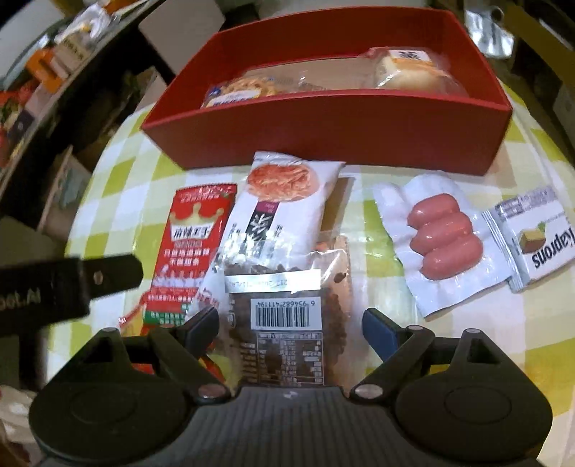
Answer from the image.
(1) Depth of the brown barcode packet at pixel 287,345 from the viewer?
(1) 133 mm
(2) 397 mm
(3) 686 mm
(4) 230 mm
Solution: (1)
(2) What's the additional depth of the white noodle-snack packet at pixel 283,200 compared with the sausage pack at pixel 442,240?
Solution: 24 mm
(3) Under 100 mm from the camera, the red spicy-strip packet at pixel 190,244?
(1) No
(2) Yes
Solution: (1)
(4) Quick one: depth of the open red box at pixel 323,136?
(1) 292 mm
(2) 172 mm
(3) 498 mm
(4) 101 mm
Solution: (2)
(5) Give me the depth of the spot at 429,130.
(1) 138 mm
(2) 80 mm
Solution: (1)
